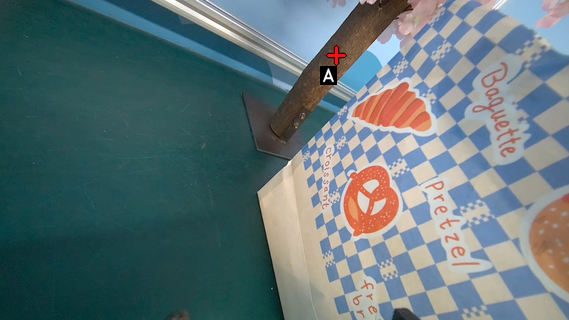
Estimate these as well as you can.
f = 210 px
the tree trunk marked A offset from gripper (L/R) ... 2.6in right.
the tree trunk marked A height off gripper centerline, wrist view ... 4.5in up.
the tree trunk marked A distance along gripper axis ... 11.8in.
